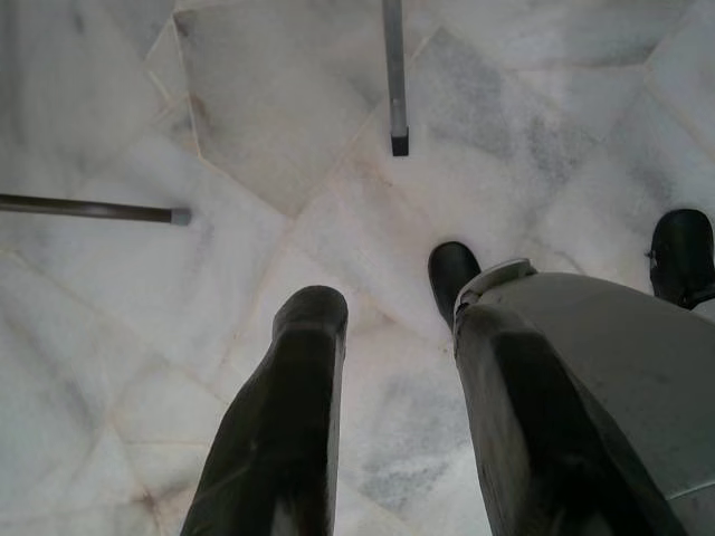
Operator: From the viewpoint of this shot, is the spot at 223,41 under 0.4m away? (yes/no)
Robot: No.
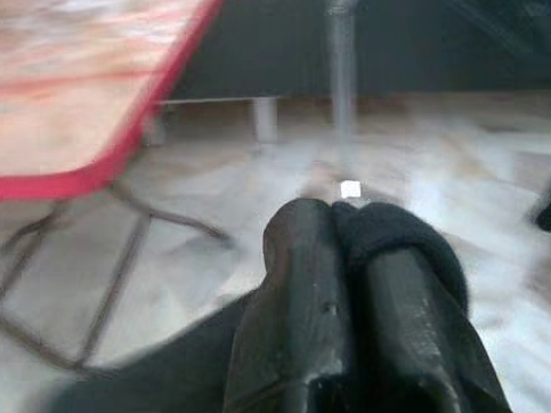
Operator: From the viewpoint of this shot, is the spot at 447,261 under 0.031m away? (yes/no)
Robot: No.
